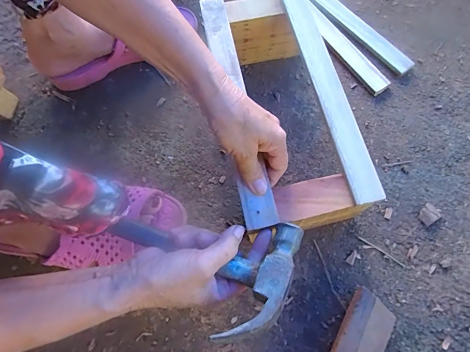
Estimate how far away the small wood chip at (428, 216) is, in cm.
45.9
